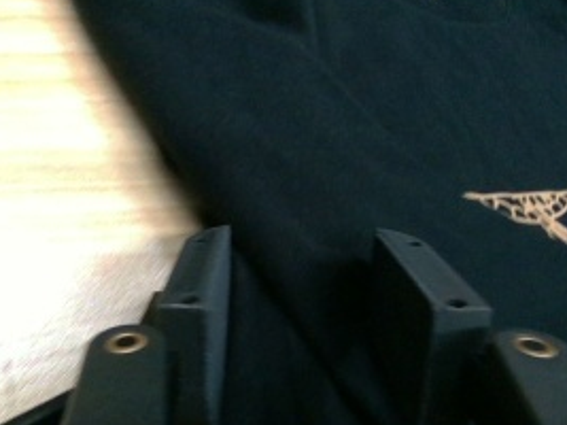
(1) What's the z-distance of the spot at pixel (419,368) from the camera? Round it.
Solution: 3 in
(2) Which one is closer up, the spot at pixel (5,200) or the spot at pixel (468,222)?
Solution: the spot at pixel (5,200)
(3) Camera-to-spot at pixel (221,262) range? Round it.
Solution: 3 in
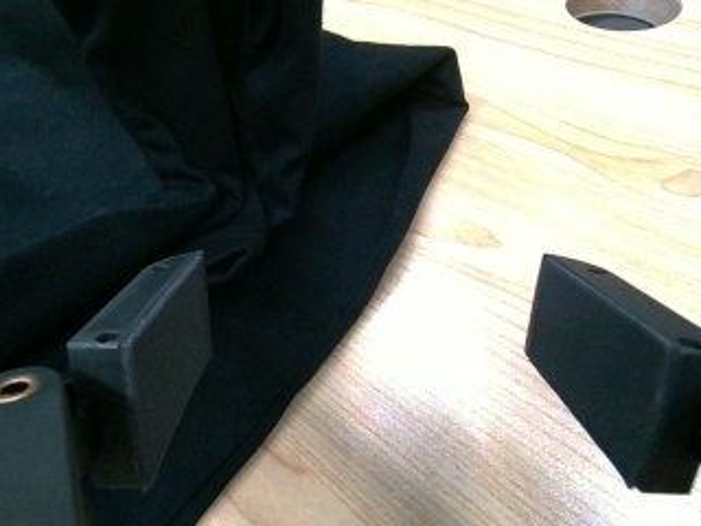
(4) What's the z-distance of the spot at pixel (226,253) from the camera? Round it.
Solution: 6 in
(5) Which one is closer up, the spot at pixel (434,139) or the spot at pixel (544,312)?
Solution: the spot at pixel (544,312)
(6) Camera-to-spot at pixel (391,90) range? Round it.
Solution: 7 in
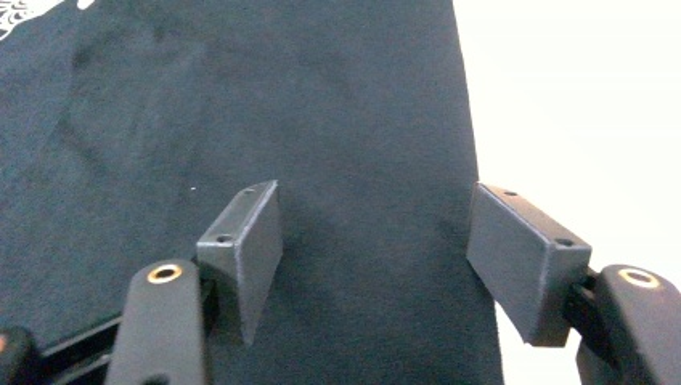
(7) What's the z-distance of the spot at pixel (615,151) from the camera? Round it.
Solution: 5 in
(8) Which one is closer up, the spot at pixel (407,98) or the spot at pixel (85,275)?
Solution: the spot at pixel (85,275)
(9) Camera-to-spot at pixel (458,124) range? Round it.
Solution: 5 in
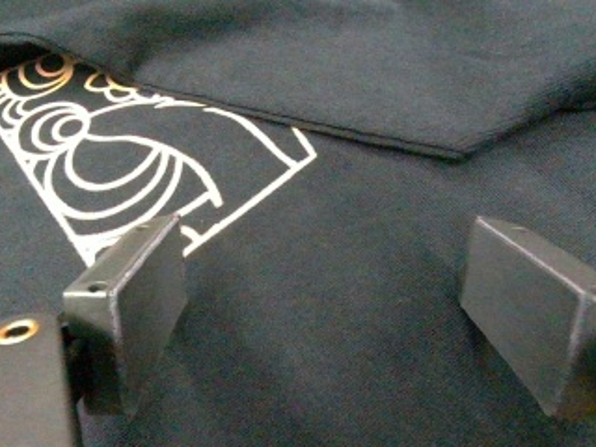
(10) What's the z-distance of the spot at pixel (347,287) from the camera? Round it.
Solution: 4 in
(11) Which one is closer up, the spot at pixel (138,71) or the spot at pixel (101,358)?
Solution: the spot at pixel (101,358)
(12) Camera-to-spot at pixel (265,325) range? Round it.
Solution: 4 in
